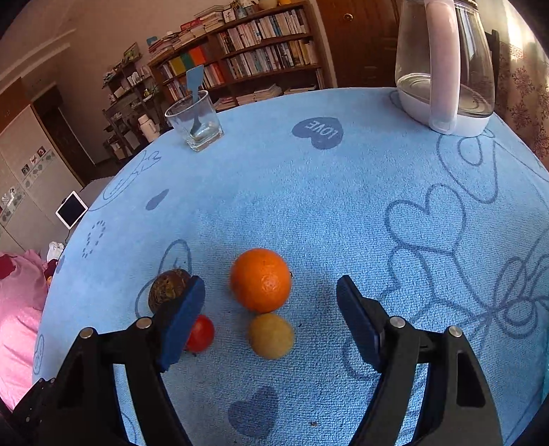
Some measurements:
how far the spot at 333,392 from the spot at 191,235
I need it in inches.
6.7 in
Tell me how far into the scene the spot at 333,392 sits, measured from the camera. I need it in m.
0.089 m
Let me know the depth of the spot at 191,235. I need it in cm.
19.0 cm
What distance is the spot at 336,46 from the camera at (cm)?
123.5 cm
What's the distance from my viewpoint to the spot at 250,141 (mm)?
269 mm
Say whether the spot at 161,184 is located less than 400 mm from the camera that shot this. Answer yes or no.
yes
